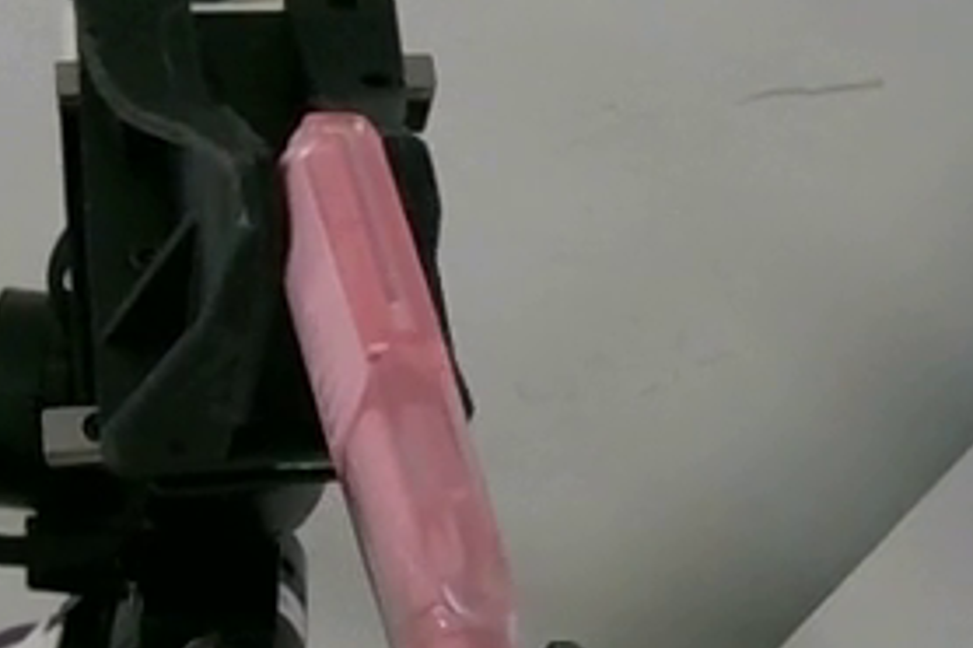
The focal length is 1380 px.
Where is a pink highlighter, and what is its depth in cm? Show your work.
Position in the image: (358, 288)
Edge pixels: (328, 434), (459, 397)
Apparent size = √((459 − 328)² + (434 − 397)²) = 136 px
Physical size ≈ 1.6 cm
Distance = focal length × physical size ÷ apparent size = 1380 × 1.6 ÷ 136 = 16.2 cm
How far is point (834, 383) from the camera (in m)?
0.81
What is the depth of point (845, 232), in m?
0.77
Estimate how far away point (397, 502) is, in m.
0.15
